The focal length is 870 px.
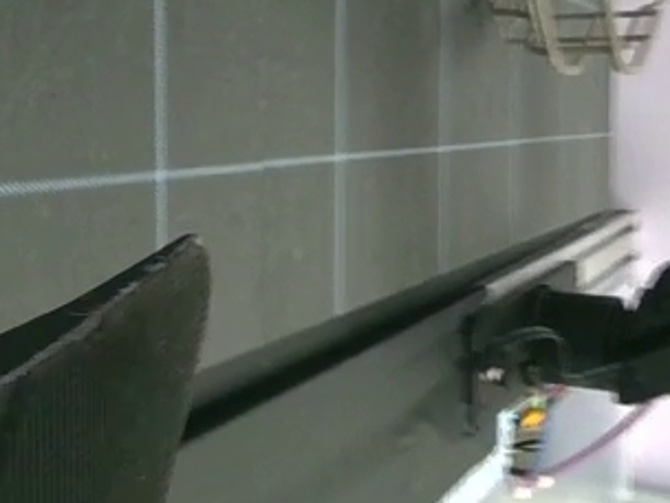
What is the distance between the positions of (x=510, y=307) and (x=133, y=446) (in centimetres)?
44.2

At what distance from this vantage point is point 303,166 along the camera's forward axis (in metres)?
0.366

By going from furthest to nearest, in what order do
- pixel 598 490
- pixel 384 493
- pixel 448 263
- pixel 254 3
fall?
pixel 598 490 → pixel 448 263 → pixel 384 493 → pixel 254 3

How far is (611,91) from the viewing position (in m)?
0.753

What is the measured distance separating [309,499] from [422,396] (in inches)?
4.14

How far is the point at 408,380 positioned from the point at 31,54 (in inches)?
10.44

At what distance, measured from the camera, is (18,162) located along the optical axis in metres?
0.254

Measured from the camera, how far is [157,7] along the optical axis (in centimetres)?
29.1

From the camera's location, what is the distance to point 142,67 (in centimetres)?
28.8

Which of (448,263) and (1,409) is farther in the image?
(448,263)

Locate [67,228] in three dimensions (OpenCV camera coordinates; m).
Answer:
(-0.078, -0.008, 0.271)

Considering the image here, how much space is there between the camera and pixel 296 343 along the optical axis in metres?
0.378

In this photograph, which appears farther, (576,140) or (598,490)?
(598,490)

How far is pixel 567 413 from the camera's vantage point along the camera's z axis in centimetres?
68.1

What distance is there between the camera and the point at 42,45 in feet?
0.841

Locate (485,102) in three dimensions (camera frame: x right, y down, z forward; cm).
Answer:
(9.2, -9.1, 51.9)

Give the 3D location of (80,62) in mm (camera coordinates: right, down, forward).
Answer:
(-75, -57, 268)

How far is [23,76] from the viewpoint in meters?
0.252

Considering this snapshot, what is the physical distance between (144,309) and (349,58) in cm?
27.8

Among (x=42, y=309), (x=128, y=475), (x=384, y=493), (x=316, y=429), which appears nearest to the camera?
(x=128, y=475)

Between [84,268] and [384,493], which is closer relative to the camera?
[84,268]

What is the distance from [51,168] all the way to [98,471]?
0.165 meters

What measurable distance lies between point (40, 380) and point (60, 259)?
0.177 metres
